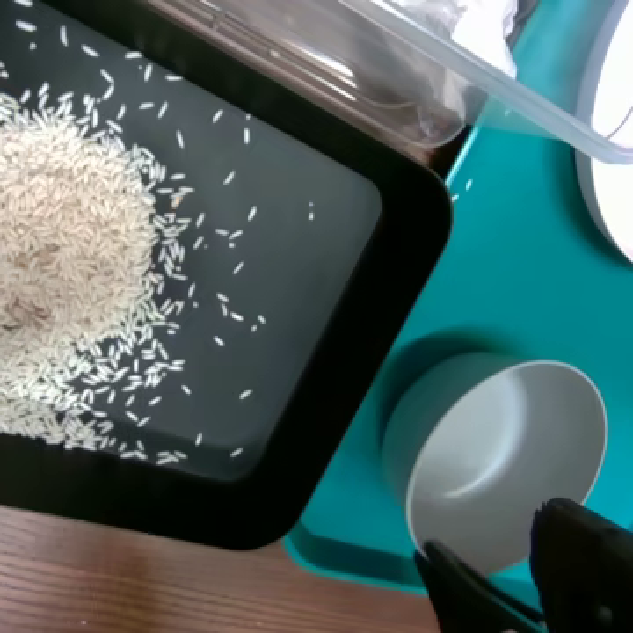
distance gripper fingertips→the teal tray @ <535, 296>? A rough figure will do.
27cm
For this frame, decide whether the end effector is aligned with the black tray @ <336, 269> to within 2.3cm.
no
How far does the hand have to reach forward to get level with the black tray @ <336, 269>? A rough figure will do.
18cm
